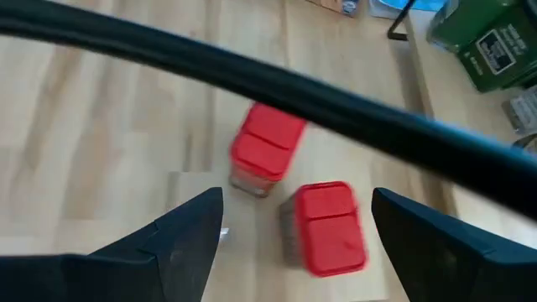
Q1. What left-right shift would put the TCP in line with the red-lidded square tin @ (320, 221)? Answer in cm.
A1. About 2 centimetres to the right.

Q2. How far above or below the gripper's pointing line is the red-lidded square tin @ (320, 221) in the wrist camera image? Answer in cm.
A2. Nudge it 6 centimetres down.

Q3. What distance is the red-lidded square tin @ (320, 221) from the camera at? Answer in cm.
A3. Maybe 20 centimetres.

